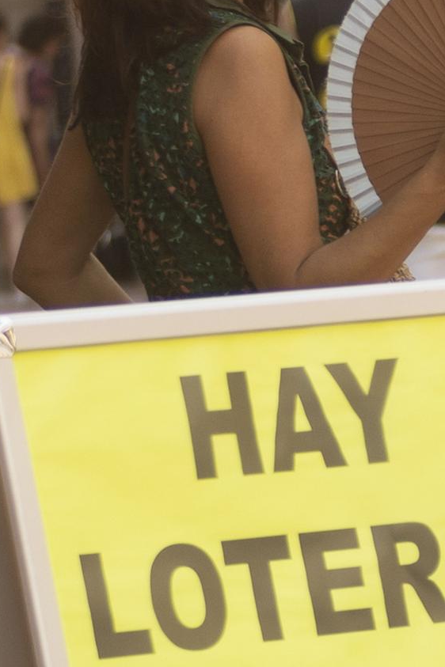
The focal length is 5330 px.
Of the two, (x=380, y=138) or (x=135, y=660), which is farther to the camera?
(x=380, y=138)

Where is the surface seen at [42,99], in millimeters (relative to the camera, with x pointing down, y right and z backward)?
(-1828, -1405, -41653)

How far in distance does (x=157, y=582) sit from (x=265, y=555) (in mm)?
150

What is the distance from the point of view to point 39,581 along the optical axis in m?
5.41

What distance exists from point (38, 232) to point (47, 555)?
1642 mm

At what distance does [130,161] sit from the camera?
6.52 m

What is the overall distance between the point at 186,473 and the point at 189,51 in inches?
33.2

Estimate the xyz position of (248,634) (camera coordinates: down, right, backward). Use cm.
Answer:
(32, 3, -558)

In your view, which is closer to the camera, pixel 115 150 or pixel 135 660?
pixel 135 660

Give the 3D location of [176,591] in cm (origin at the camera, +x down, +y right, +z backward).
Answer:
(27, -5, -556)

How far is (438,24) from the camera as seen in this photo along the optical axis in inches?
258

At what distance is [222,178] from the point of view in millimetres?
6226

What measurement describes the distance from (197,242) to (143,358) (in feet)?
2.83

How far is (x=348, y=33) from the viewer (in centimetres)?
670

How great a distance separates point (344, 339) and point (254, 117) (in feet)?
1.65

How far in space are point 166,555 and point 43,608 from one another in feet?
0.69

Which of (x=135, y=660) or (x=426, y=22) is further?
(x=426, y=22)

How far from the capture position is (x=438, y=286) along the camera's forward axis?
5.82 m

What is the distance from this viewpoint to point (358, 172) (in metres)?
6.60

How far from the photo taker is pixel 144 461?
5579 mm

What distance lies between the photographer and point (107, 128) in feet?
21.8
